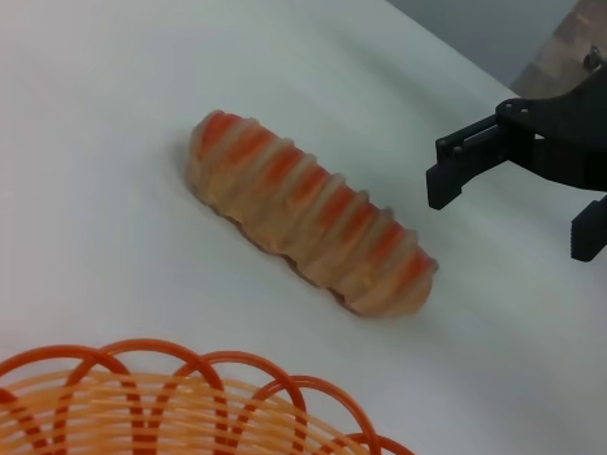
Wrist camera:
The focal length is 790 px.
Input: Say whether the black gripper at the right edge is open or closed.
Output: The gripper is open, with a gap between its fingers.
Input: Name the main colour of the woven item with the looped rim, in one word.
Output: Orange
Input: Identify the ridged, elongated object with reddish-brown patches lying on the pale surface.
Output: It looks like a small ridged bread roll, possibly a toy one.
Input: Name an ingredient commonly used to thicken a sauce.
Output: Cornflour (cornstarch)
Input: How far is pixel (167, 155) from me, looking through this camera, in cm?
Output: ~39.7 centimetres
Input: Please tell me the depth of the bread at pixel (309, 213) as seen from the camera. Give it in cm.
Output: ~36.8 centimetres
